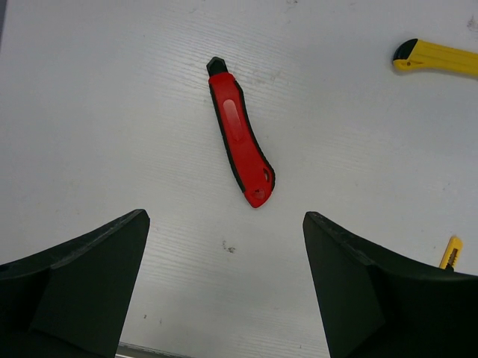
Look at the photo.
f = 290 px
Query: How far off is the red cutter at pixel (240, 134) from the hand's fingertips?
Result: 15.5 centimeters in a straight line.
